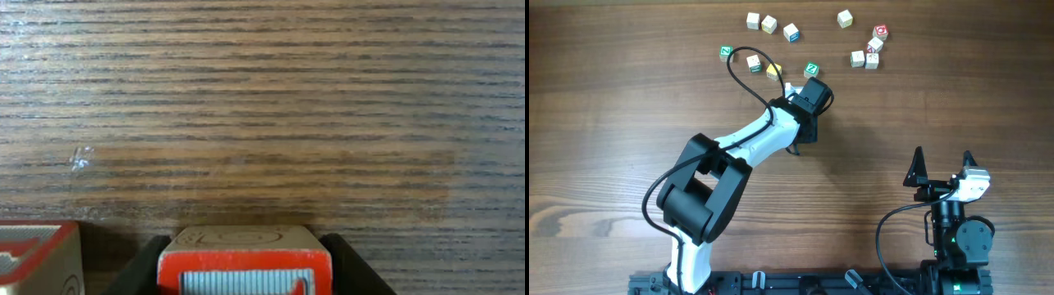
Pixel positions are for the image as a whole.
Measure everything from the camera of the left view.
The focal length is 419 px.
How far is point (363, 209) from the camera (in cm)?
10.1
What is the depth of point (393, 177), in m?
0.10
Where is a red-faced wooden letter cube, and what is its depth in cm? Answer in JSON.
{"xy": [245, 266], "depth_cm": 7.0}
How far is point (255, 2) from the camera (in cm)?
9.5
